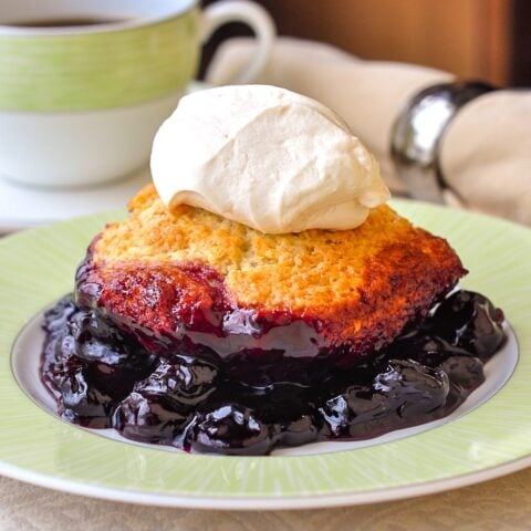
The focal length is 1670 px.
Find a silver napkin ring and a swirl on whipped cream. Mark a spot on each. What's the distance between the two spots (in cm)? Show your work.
Silver napkin ring: pixel (428, 135), depth: about 63.3 cm
Swirl on whipped cream: pixel (266, 160), depth: about 44.6 cm
Offset across the image: about 6.5 cm
Depth offset = 63.3 - 44.6 = 18.7 cm
Total distance = sqrt(offset across the image^2 + depth offset^2) = sqrt(6.5^2 + 18.7^2) = 19.8 cm
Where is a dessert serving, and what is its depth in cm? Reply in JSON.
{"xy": [263, 291], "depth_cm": 43.5}
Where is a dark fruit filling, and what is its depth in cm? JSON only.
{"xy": [263, 383], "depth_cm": 44.0}
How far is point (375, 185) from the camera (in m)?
0.452
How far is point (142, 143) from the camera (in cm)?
67.0
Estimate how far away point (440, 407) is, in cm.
43.7
